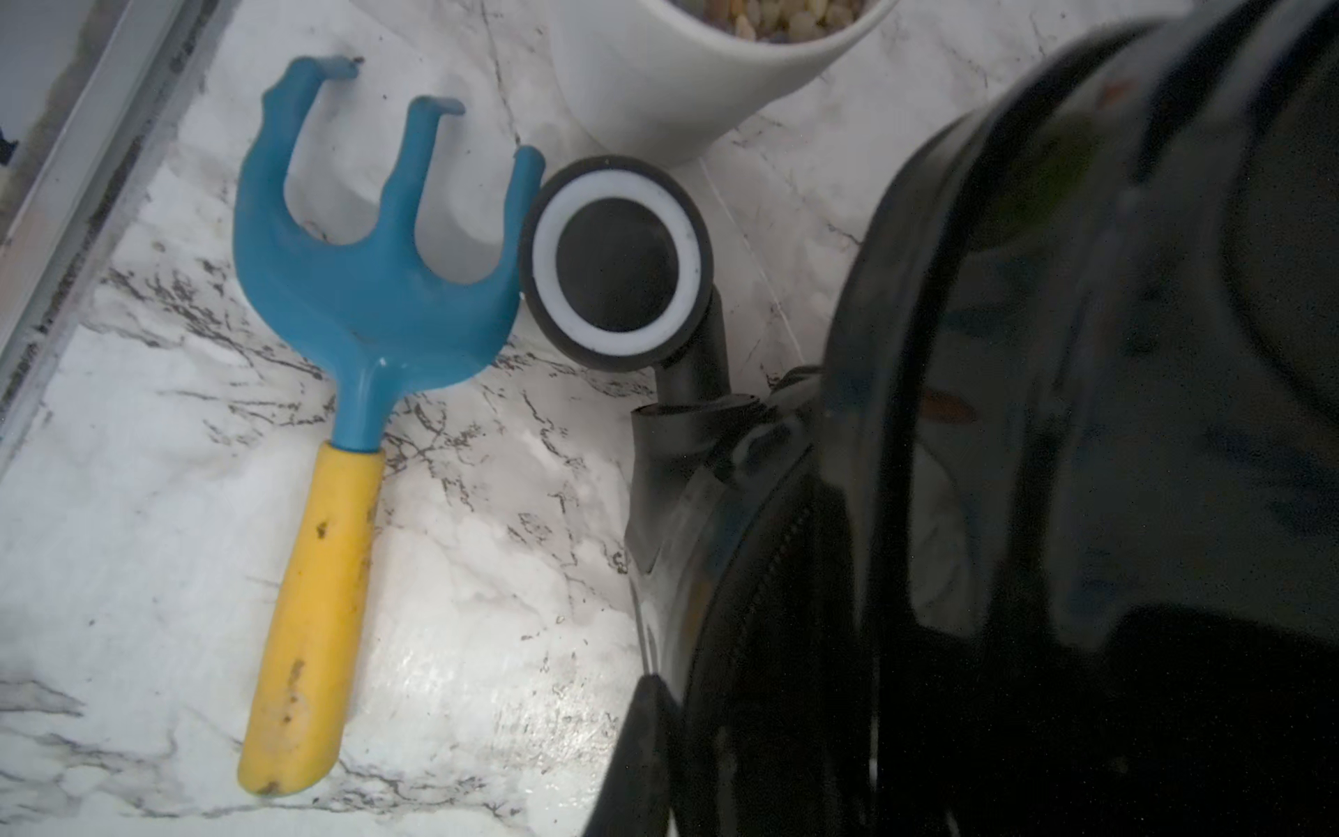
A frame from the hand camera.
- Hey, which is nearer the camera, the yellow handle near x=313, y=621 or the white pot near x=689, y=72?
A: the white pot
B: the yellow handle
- A: the white pot
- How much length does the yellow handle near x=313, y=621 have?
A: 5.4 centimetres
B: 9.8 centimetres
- B: 9.8 centimetres
